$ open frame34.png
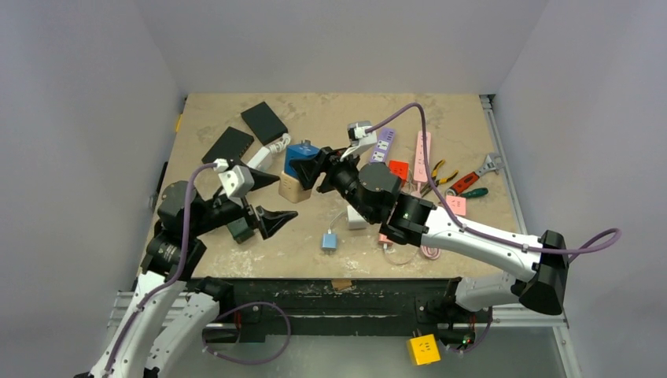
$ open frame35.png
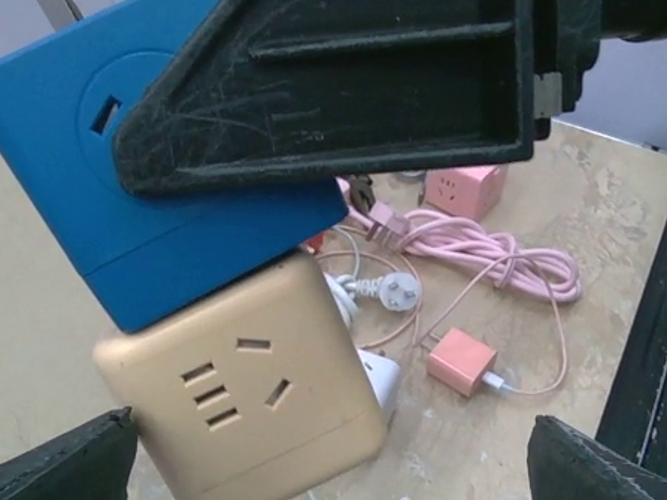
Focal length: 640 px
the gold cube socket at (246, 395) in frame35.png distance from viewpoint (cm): 14.7
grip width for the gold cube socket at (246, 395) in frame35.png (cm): 5.4
